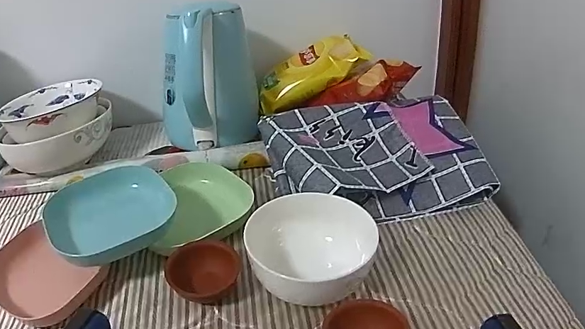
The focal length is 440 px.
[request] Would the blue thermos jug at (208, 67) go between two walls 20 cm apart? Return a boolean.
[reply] true
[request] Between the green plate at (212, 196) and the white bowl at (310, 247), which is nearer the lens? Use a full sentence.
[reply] Depth-wise, of the white bowl at (310, 247) and the green plate at (212, 196), the nearer is the white bowl.
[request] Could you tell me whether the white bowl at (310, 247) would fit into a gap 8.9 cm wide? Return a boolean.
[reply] false
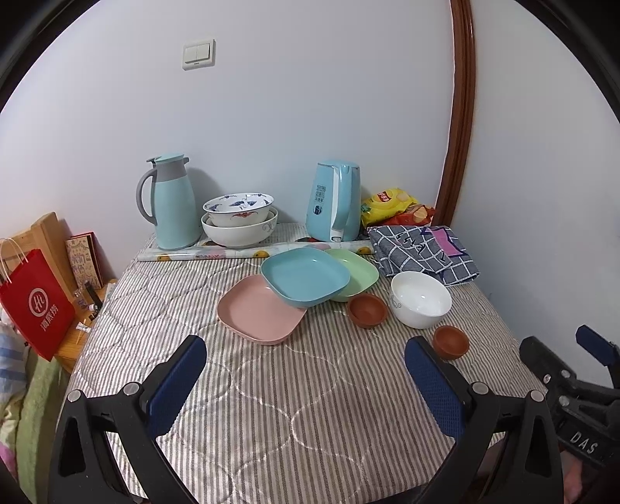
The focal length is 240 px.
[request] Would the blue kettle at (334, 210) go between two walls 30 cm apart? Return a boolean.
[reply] true
